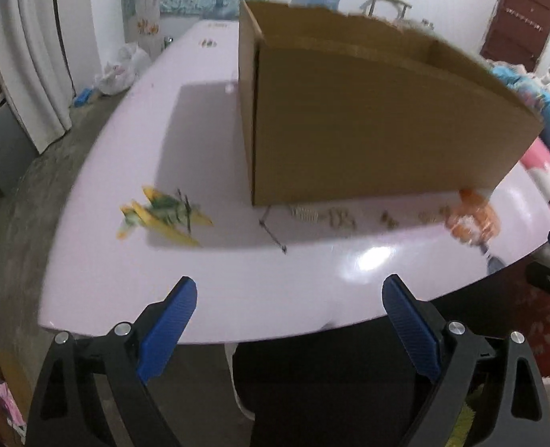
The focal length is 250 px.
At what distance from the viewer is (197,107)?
24.8 centimetres

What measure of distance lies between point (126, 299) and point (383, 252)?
18.3cm

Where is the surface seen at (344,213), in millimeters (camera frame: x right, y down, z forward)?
(54, -8, 185)

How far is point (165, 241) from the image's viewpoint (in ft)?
0.518

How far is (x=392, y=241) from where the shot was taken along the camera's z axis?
175 mm

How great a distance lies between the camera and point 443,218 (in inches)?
7.54

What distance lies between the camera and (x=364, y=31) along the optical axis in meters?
0.252

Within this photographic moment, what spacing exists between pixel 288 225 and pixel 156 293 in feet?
0.335

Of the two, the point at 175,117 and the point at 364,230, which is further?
the point at 175,117

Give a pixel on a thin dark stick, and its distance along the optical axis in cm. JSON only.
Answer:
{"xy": [271, 235], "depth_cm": 17.0}

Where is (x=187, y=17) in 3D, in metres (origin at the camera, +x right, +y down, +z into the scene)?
(-0.719, -1.574, 1.299)

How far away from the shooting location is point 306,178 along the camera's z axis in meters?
0.163

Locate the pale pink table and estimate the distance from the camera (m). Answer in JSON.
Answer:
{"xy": [249, 278], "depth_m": 0.151}

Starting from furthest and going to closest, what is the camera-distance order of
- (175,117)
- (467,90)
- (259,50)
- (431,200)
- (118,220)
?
(175,117) → (431,200) → (118,220) → (467,90) → (259,50)

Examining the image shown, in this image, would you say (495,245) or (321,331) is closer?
(321,331)

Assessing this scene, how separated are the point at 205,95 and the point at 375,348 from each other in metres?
0.311

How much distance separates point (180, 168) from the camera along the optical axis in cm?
19.5

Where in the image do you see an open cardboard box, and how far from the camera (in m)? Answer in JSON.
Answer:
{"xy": [368, 118], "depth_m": 0.125}

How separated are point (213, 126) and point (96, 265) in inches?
6.71

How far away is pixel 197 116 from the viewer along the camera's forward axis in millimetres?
238

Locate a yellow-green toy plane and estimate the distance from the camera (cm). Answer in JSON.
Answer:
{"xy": [161, 218], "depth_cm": 16.7}
